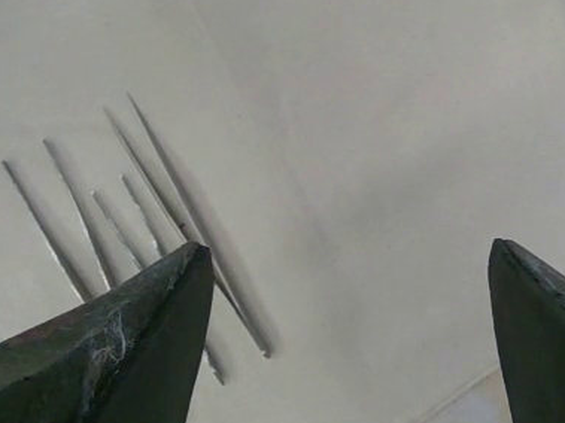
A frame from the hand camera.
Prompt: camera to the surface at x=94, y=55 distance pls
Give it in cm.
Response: 29.9

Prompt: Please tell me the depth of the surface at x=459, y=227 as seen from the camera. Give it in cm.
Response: 29.4

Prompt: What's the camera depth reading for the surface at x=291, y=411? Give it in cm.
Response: 29.9

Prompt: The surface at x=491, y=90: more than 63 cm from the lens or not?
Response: Nope

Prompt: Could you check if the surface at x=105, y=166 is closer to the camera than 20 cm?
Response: Nope

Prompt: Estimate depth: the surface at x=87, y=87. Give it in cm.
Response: 30.0

